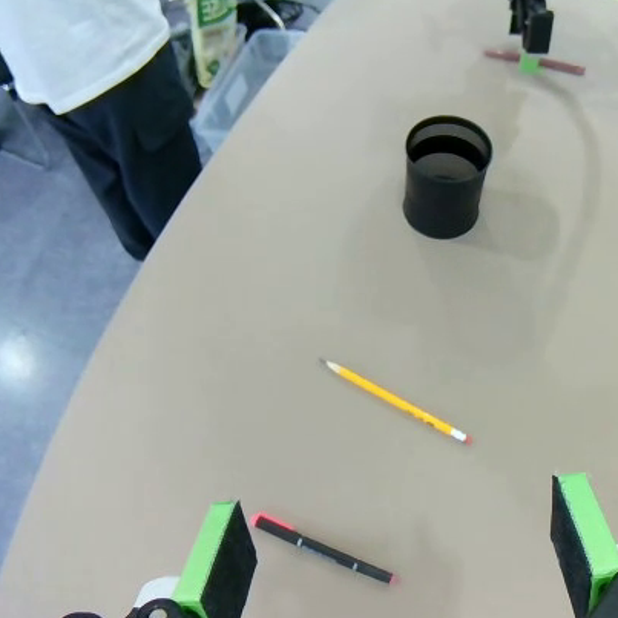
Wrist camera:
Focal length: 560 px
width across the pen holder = 7 centimeters.
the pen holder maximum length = 12 centimeters.
